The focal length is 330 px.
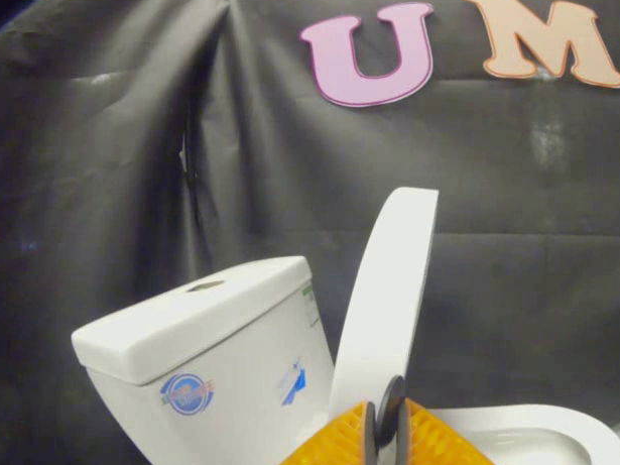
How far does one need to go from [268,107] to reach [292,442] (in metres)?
0.825

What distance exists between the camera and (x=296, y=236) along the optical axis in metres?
0.803

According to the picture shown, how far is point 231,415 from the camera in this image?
27.6 centimetres

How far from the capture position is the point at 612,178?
0.483 meters

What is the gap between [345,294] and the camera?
2.535 ft

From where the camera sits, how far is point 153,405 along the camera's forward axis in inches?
8.32

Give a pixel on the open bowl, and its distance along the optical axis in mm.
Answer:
(599, 453), 225 mm

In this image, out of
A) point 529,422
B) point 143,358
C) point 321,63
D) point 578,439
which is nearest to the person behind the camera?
point 143,358

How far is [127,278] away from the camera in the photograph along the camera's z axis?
0.562 m

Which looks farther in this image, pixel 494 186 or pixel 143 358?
pixel 494 186

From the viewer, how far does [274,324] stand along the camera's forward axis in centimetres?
39.1

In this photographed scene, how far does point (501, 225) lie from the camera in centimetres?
60.7

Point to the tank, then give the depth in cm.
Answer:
[216,348], 28.7 cm

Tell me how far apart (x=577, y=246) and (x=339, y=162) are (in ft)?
1.885

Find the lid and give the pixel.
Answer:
[389, 298]

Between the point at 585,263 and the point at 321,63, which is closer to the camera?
the point at 585,263

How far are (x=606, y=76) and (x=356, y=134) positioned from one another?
0.635 m

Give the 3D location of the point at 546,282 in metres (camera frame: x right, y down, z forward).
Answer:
(0.503, 0.110, 0.569)

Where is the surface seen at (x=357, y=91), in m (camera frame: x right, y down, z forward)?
(0.091, -0.388, 0.718)

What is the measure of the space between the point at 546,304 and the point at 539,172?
1.099 feet
